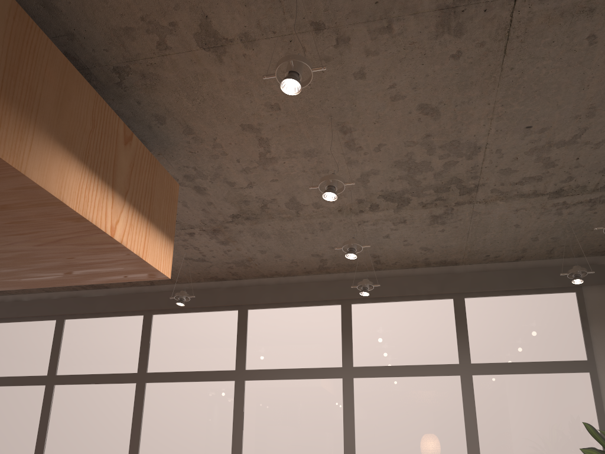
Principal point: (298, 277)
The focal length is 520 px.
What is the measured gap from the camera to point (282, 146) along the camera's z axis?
2.99 m

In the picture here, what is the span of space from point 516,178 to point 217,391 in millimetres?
3183

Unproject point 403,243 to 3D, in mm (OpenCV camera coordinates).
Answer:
(868, -281, 4331)

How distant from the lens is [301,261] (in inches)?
187

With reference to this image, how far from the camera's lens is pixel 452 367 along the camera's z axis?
4515 mm

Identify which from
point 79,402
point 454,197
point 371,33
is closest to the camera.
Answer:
point 371,33

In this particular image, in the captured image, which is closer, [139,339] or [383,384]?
[383,384]

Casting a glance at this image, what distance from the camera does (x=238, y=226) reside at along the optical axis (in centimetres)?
403

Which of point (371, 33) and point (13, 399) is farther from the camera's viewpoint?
point (13, 399)

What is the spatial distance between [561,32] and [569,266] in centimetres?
283

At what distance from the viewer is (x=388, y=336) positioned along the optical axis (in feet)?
15.5

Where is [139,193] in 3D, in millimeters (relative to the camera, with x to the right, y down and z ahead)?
(-777, -414, 2549)

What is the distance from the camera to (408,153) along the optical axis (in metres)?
3.05

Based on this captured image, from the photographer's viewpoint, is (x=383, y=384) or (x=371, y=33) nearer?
(x=371, y=33)

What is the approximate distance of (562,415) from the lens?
13.8ft

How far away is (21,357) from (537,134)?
526 centimetres

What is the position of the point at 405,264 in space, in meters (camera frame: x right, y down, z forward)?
(0.98, -0.12, 4.79)

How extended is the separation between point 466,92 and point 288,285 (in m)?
2.86

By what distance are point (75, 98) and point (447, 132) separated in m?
1.87

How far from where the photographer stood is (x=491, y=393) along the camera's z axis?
14.4 feet

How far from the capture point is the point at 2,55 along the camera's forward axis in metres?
1.72

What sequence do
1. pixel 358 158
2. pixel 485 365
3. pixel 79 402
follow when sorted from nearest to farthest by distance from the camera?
pixel 358 158
pixel 485 365
pixel 79 402

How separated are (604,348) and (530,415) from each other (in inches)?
32.6
